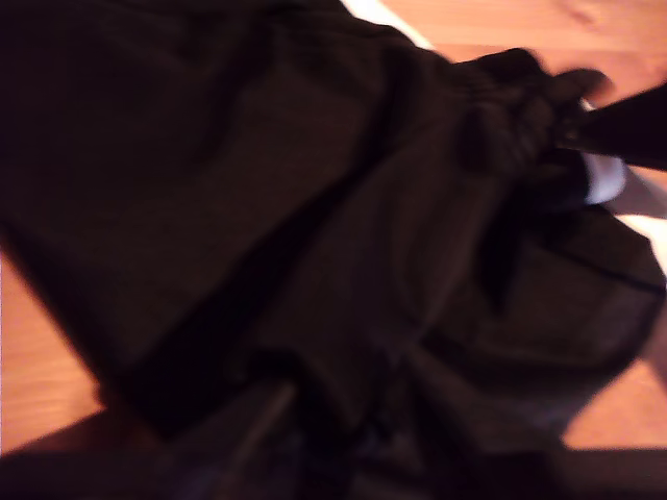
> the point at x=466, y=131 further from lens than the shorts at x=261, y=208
yes
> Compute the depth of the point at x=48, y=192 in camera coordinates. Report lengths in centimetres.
roughly 18.3 cm
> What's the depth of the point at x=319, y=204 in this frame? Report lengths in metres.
roughly 0.219 m
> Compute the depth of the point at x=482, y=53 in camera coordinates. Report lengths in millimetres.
roughly 333 mm
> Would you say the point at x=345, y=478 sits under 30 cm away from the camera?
yes
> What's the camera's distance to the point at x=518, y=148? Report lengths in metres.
roughly 0.258 m
